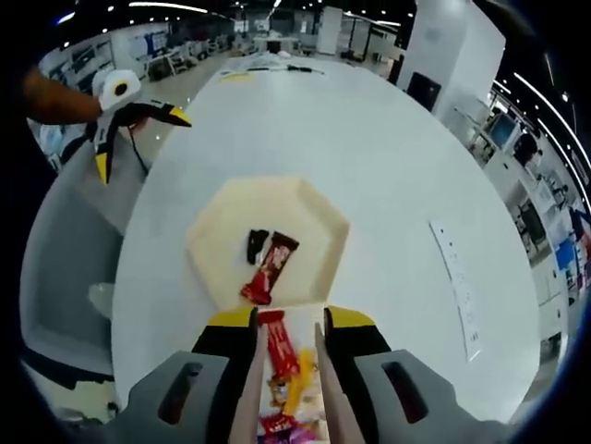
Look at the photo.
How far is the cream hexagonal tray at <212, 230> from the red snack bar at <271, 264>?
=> 102 millimeters.
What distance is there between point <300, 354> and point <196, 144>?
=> 458 millimeters.
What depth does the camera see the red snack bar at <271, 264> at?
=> 239 millimeters.
